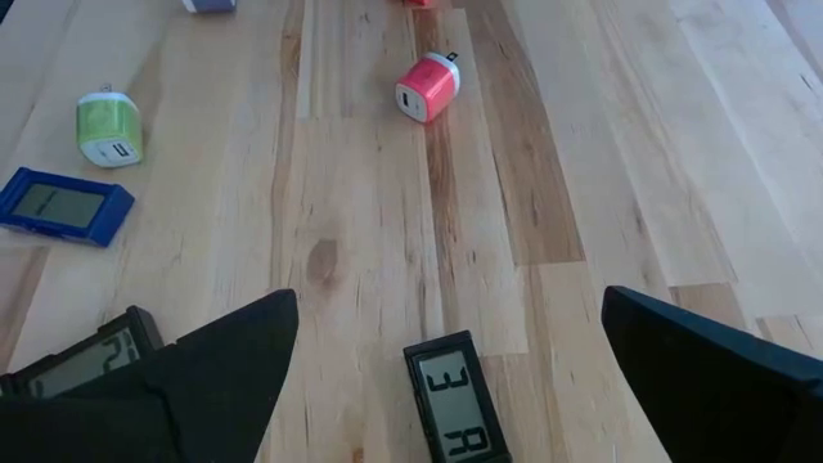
Question: What is the maximum extent of the green cube-shaped charger at column 107, row 129?
[1] 0.027 metres
[2] 0.139 metres
[3] 0.080 metres
[4] 0.046 metres
Answer: 4

Question: Depth reading at the green cube-shaped charger at column 107, row 129?
[1] 1.721 metres
[2] 0.467 metres
[3] 0.896 metres
[4] 0.243 metres
Answer: 4

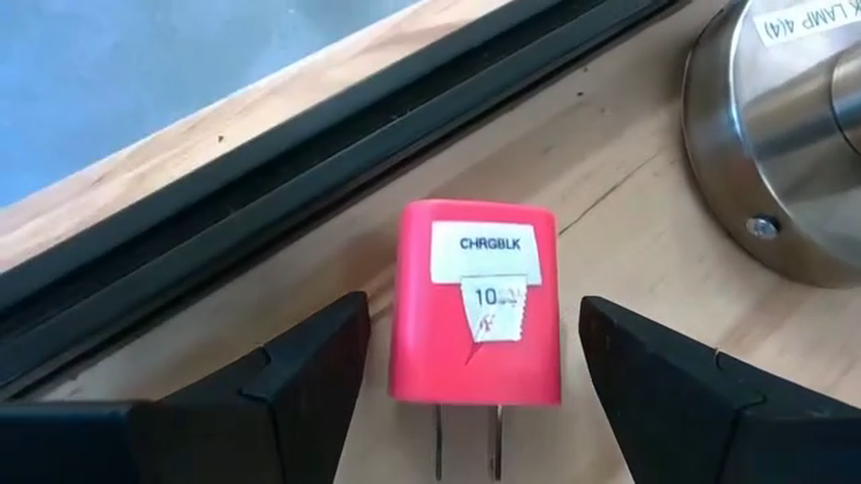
Question: Depth reading at the black frame rail at column 337, row 135?
[1] 0.099 metres
[2] 0.226 metres
[3] 0.150 metres
[4] 0.340 metres
Answer: 1

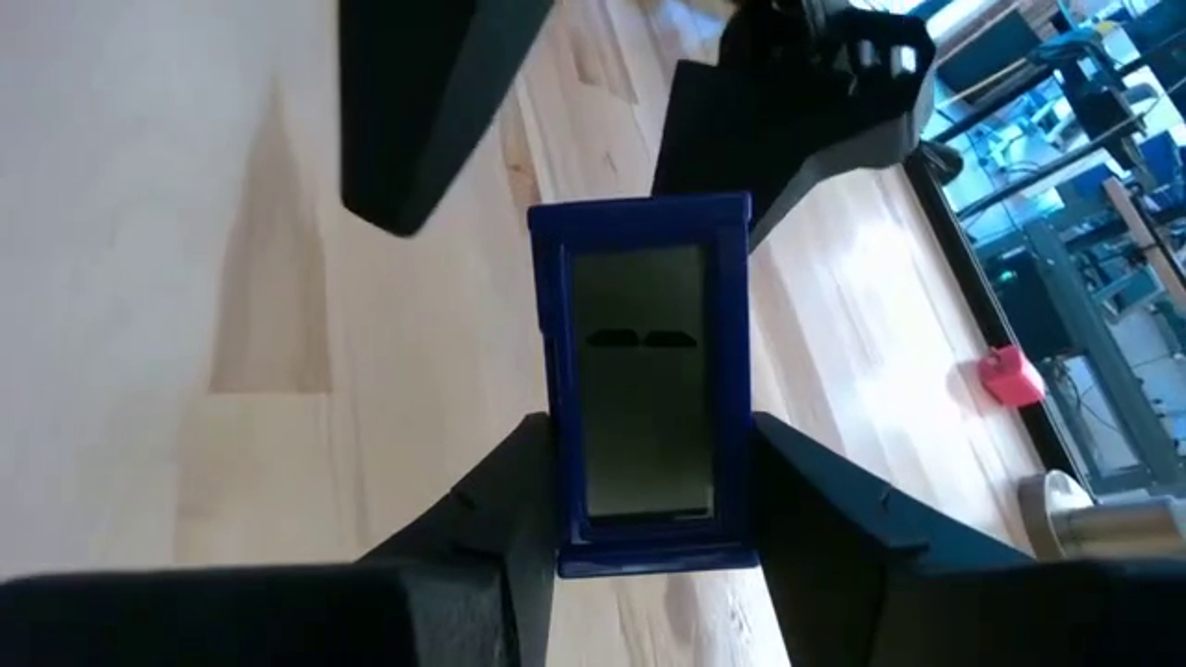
Question: Depth reading at the blue block at column 642, row 380?
[1] 0.047 metres
[2] 0.098 metres
[3] 0.205 metres
Answer: 2

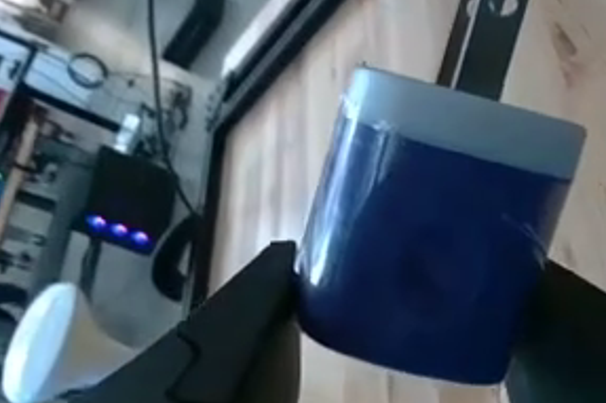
Question: Depth reading at the pale grey cap at column 465, row 121?
[1] 0.118 metres
[2] 0.034 metres
[3] 0.078 metres
[4] 0.051 metres
Answer: 3

